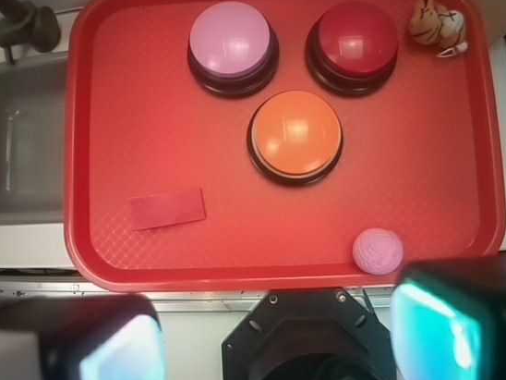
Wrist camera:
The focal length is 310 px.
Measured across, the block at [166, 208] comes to 32 millimeters.
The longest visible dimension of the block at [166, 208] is 72 millimeters.
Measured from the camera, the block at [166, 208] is 292 millimeters away.
